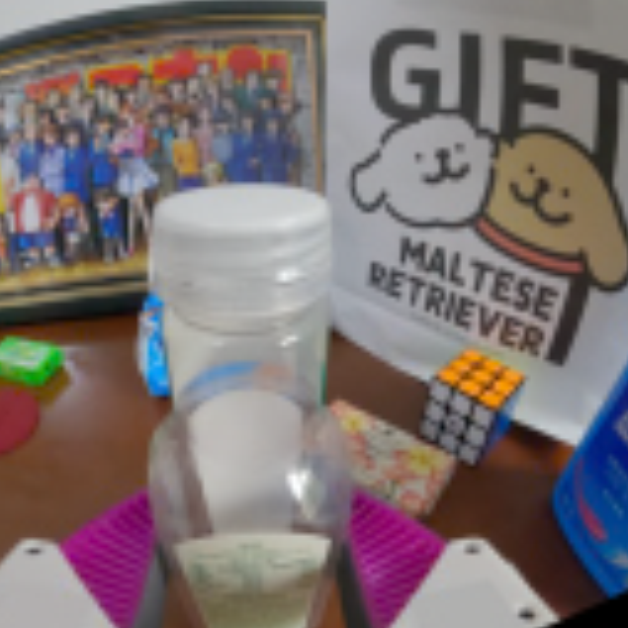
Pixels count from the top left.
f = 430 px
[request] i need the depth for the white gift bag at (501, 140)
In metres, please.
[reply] 0.255 metres
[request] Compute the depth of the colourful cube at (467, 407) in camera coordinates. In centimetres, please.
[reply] 27.0 centimetres
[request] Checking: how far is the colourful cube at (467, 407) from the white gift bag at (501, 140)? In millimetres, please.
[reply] 179 millimetres
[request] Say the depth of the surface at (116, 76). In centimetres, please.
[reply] 37.9 centimetres
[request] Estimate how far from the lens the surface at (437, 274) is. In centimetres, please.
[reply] 32.5 centimetres
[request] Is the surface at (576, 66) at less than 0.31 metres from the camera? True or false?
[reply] True
